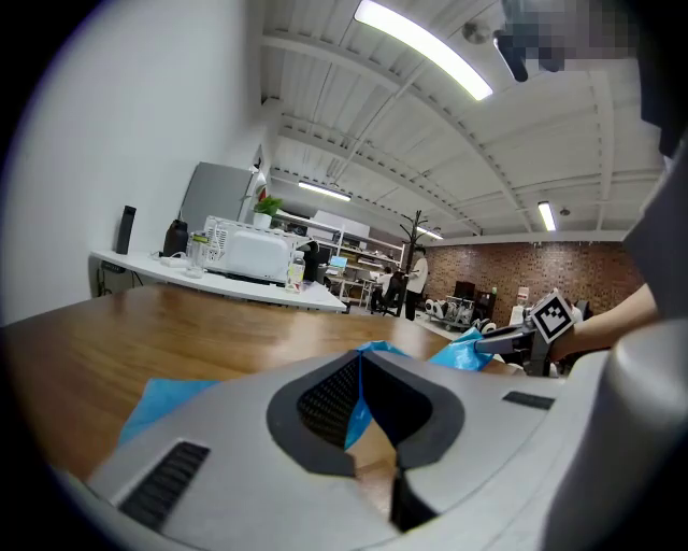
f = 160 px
Depth-wise, the white microwave at pixel (254, 252) or pixel (469, 138): which comes first?
A. pixel (469, 138)
B. the white microwave at pixel (254, 252)
B. the white microwave at pixel (254, 252)
How far back from the lens is pixel (292, 323)?
A. 0.10 meters
B. 0.41 meters
C. 0.20 meters
D. 0.84 meters
B. 0.41 meters
Is pixel (376, 205) farther from the camera than pixel (271, 305), or is it the other way around?
A. pixel (376, 205)
B. pixel (271, 305)
A. pixel (376, 205)
Depth of pixel (462, 287) minus depth of pixel (314, 165)?
A. 1.00 meters
B. 10.09 meters
C. 2.16 meters
D. 4.67 meters
A. 1.00 meters
Estimate how far from the lens pixel (358, 127) is.
A. 8.10 meters
B. 3.84 meters
C. 1.82 meters
D. 0.87 meters
C. 1.82 meters
How far does pixel (358, 127) sit from pixel (462, 287)?
A. 2.34 meters
B. 4.29 meters
B. 4.29 meters
